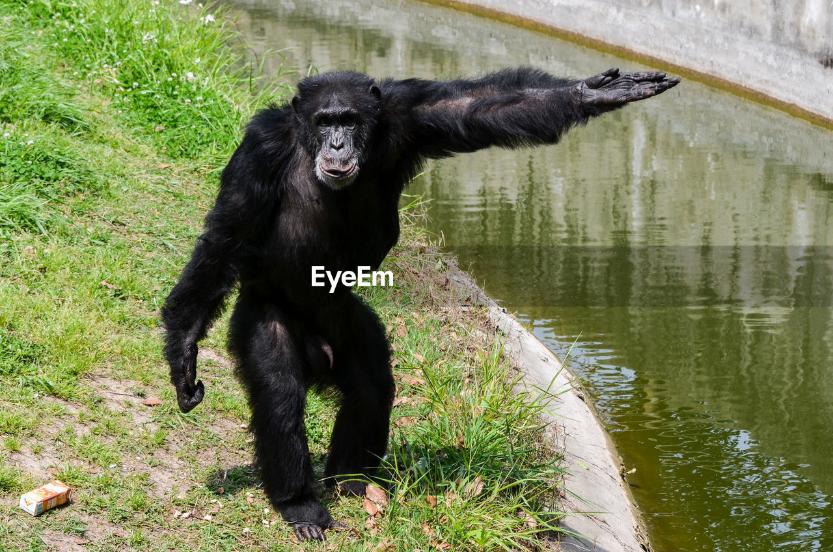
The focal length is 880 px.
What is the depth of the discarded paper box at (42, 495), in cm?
449.6
